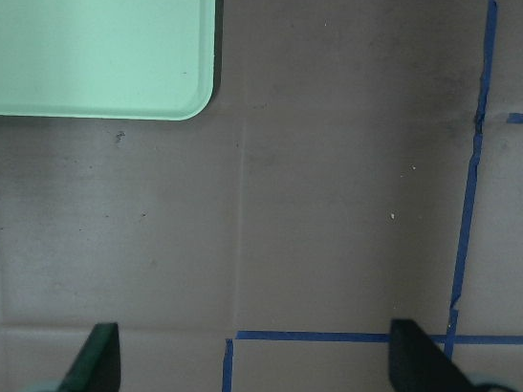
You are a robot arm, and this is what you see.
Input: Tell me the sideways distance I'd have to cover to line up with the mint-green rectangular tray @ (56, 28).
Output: From here, 16.5 centimetres left.
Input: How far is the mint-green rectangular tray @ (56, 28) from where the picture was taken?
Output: Roughly 41.6 centimetres.
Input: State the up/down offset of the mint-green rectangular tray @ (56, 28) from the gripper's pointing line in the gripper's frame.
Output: Go 16.2 centimetres up.
